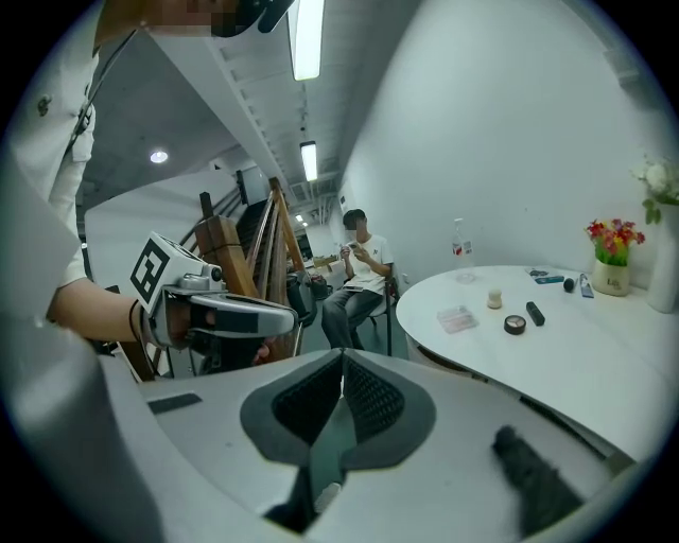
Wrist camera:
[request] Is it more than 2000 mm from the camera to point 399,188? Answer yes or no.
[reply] no
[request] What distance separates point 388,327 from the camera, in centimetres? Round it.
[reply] 118 cm.
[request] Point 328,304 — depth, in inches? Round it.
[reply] Approximately 40 in.
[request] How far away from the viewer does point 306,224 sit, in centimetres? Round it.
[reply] 467 cm.
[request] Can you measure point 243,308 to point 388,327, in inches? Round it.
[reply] 47 in or so.
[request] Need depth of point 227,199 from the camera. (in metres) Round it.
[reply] The depth is 3.26 m.
